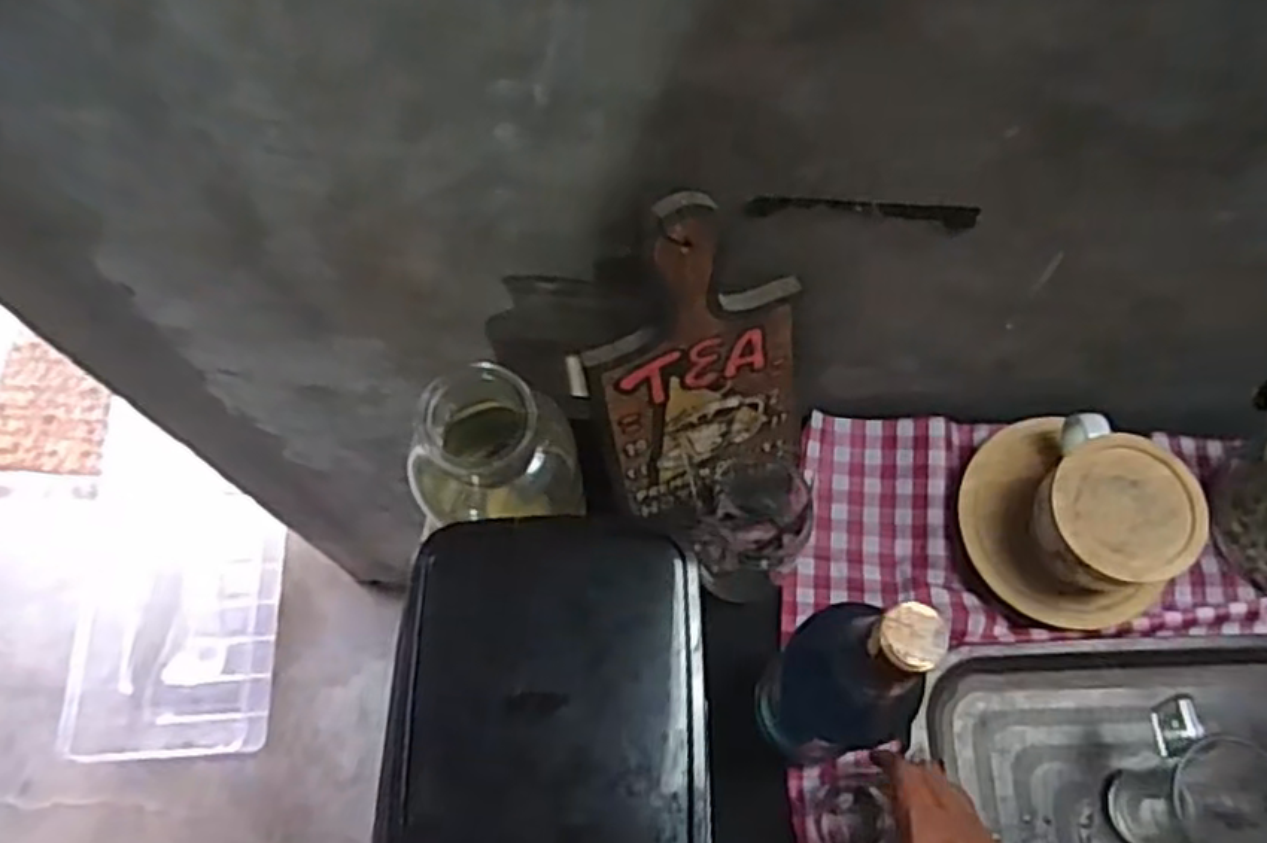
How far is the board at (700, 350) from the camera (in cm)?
60.8
